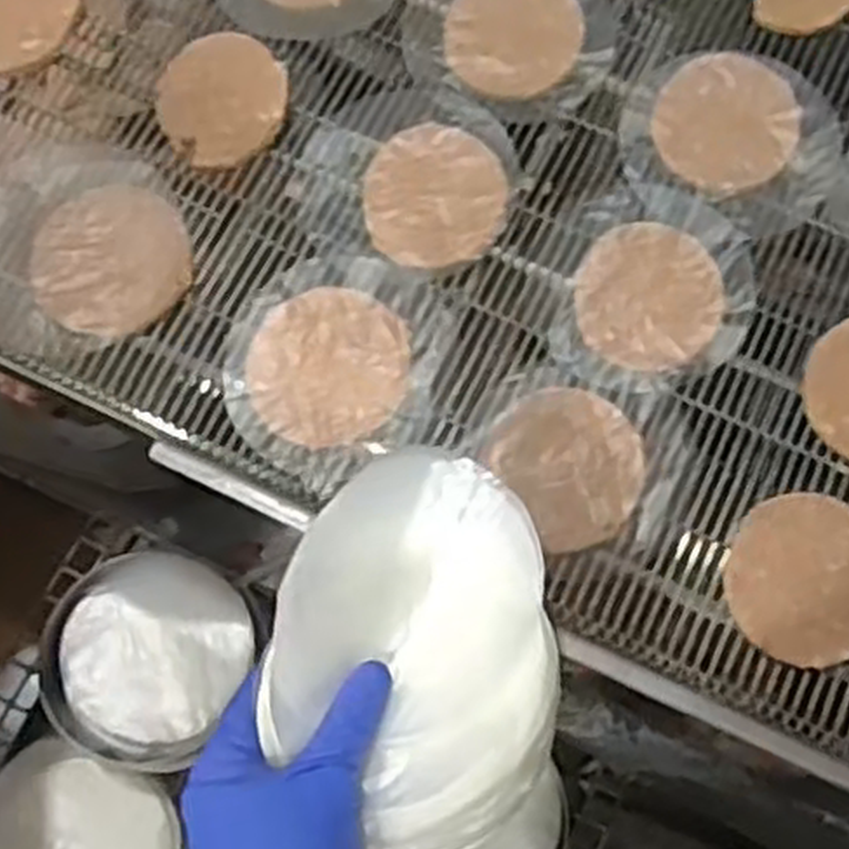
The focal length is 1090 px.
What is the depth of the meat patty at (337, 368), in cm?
57.7
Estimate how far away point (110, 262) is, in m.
0.591
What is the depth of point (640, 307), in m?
0.591
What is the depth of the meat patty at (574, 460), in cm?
56.4
